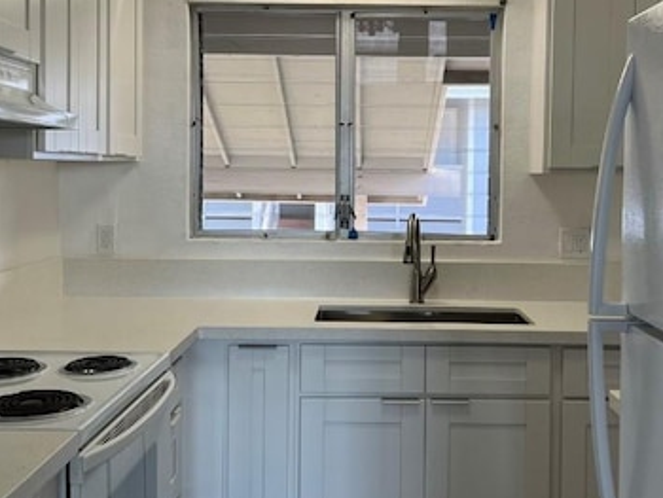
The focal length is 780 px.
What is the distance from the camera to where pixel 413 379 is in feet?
8.41

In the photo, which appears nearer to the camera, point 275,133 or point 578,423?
point 578,423

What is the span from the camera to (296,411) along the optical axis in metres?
2.59

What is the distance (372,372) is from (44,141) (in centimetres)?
123

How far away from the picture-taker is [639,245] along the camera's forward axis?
1266mm

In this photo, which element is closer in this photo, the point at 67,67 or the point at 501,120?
the point at 67,67

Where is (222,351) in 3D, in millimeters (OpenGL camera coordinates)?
(-355, -333, -2597)

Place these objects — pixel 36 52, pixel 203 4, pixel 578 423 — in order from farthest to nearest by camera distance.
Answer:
pixel 203 4 → pixel 578 423 → pixel 36 52

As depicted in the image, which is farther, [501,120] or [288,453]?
[501,120]

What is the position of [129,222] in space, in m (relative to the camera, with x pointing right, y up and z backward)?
(-0.82, 0.11, -3.20)

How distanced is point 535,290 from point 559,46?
3.13ft

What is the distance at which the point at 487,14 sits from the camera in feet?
10.3

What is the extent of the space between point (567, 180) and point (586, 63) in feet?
1.65

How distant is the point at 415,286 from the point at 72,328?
4.14 ft

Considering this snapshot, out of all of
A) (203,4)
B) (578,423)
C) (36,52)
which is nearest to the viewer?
(36,52)

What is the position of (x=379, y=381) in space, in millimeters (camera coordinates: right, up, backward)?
(160, -430, -2569)

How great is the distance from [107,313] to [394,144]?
132cm

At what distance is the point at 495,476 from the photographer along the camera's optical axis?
8.42ft

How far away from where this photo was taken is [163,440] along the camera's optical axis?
2134 millimetres

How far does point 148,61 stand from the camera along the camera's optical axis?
10.3 feet

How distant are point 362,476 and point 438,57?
1.69 metres

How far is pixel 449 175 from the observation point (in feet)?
10.6

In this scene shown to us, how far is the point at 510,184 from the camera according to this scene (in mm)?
3128
